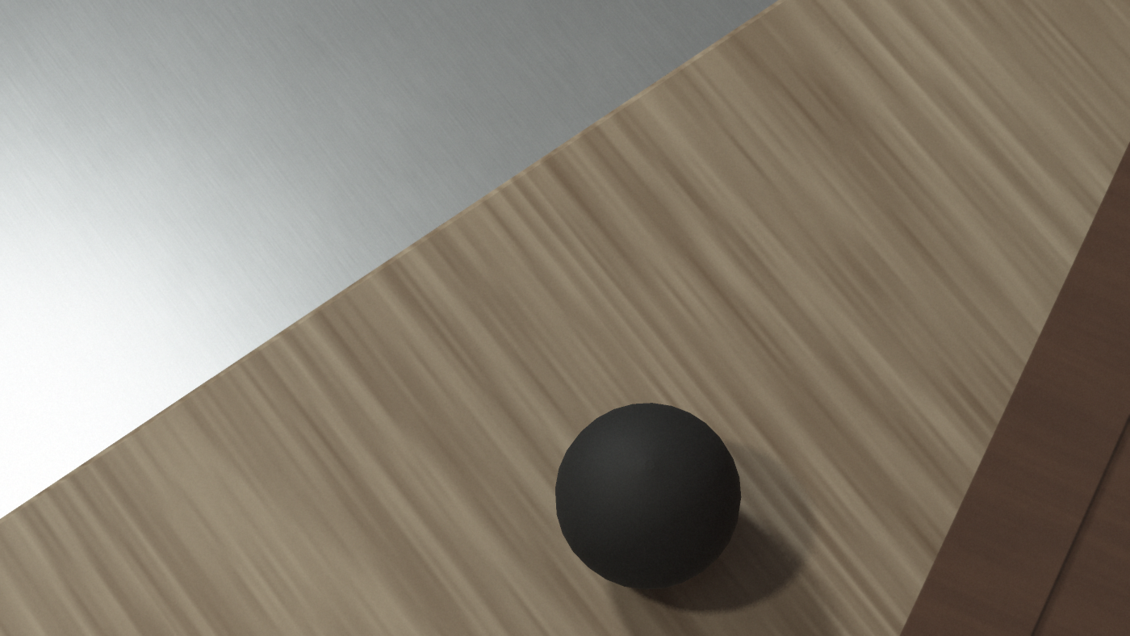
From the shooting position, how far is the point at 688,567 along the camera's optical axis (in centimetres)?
63.4

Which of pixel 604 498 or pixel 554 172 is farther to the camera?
pixel 554 172

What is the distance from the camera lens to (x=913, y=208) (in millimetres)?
697

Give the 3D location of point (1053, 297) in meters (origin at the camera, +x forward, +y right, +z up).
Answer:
(0.687, 0.120, 0.005)

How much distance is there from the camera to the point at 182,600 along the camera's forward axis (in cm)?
65.9

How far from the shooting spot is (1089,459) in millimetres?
332

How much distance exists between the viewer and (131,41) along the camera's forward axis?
1.521m

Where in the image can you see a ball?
(647, 495)

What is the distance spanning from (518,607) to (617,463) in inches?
2.04

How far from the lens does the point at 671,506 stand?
0.624m

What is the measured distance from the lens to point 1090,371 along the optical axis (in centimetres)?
33.7

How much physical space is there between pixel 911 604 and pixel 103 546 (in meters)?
0.191

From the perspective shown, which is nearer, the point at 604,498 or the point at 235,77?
the point at 604,498

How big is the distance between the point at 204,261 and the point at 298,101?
0.104 m

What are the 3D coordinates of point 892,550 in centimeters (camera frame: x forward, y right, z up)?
(66.2, 7.7, -5.5)

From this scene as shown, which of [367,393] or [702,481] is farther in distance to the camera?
[367,393]

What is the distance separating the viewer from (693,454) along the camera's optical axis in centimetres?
62.9
